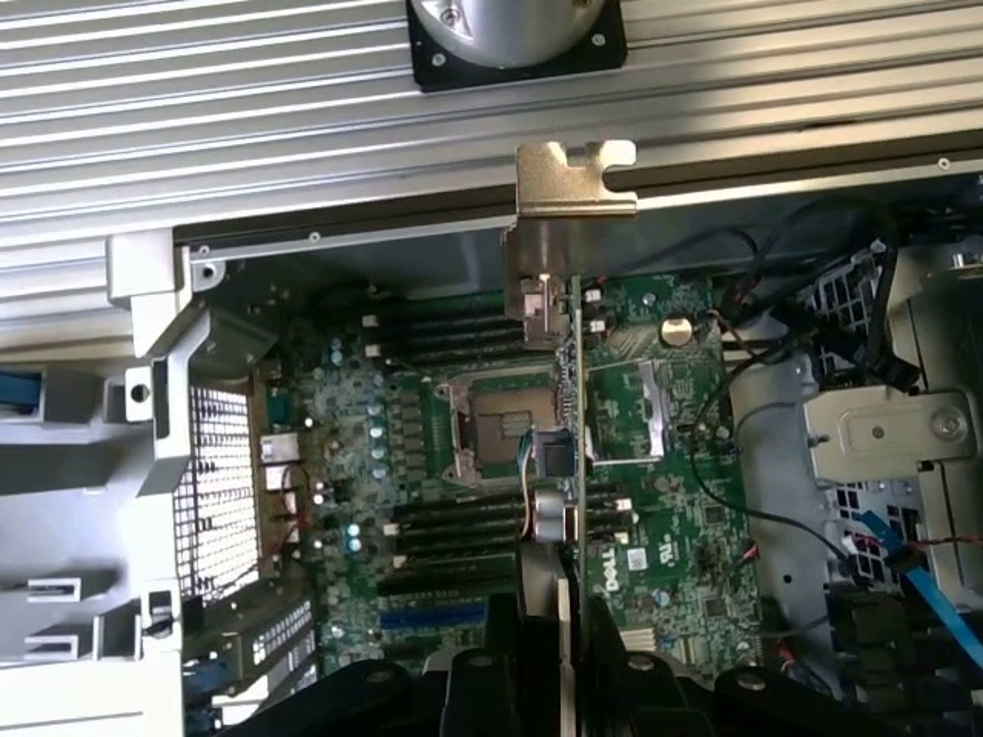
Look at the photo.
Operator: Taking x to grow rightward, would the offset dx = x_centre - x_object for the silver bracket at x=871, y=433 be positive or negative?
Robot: negative
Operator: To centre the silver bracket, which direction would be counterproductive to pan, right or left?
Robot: left
